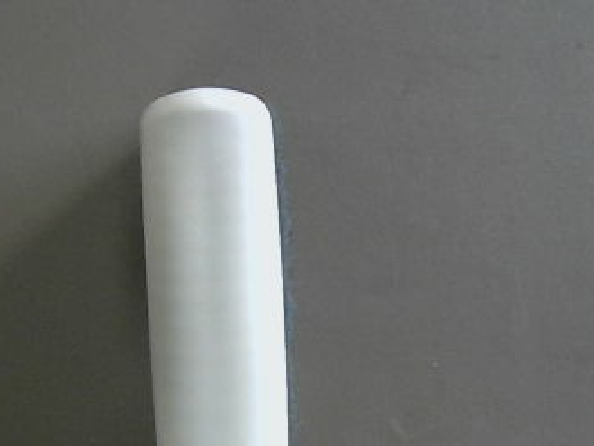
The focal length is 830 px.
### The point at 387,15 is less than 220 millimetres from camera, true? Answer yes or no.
No.

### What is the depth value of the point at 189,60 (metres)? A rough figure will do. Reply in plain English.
Looking through the camera, the point at 189,60 is about 0.31 metres away.

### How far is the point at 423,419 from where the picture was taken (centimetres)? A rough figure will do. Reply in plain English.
In this image, the depth of the point at 423,419 is roughly 30 centimetres.

